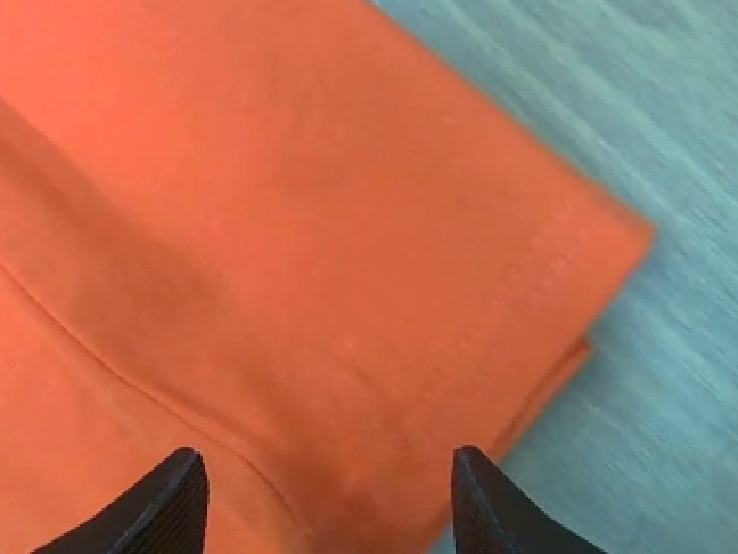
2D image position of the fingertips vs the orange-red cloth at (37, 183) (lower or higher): Lower
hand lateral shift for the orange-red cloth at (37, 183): Left 2.6 in
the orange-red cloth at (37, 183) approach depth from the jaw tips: 3.1 in
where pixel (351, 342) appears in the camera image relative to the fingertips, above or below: Above
